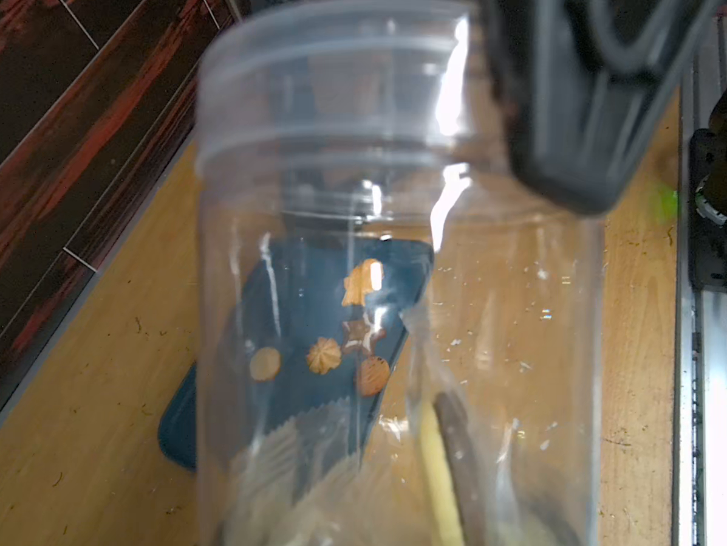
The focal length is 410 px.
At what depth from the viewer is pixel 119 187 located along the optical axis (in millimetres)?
624

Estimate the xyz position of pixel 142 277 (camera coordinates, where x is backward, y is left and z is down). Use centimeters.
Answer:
(-56.8, 29.6, 0.7)

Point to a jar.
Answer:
[395, 184]

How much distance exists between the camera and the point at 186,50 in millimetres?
703

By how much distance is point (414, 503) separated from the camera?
6.4cm

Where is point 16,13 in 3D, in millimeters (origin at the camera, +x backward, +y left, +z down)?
(-487, 384, -268)

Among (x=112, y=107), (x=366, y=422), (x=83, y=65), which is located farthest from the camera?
(x=112, y=107)

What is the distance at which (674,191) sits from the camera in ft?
1.443

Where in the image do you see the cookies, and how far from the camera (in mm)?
(325,354), 63 mm

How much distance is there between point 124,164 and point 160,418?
0.366m

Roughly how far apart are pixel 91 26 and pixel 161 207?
0.225 metres

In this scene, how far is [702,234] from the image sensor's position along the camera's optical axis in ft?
1.292

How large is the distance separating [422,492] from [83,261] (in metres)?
0.657

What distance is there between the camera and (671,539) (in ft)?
0.975

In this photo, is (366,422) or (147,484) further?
(147,484)

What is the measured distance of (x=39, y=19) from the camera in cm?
50.7

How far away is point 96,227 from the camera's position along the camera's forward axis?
60.0 cm

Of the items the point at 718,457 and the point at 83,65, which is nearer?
the point at 718,457

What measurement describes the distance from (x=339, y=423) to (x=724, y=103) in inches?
17.07
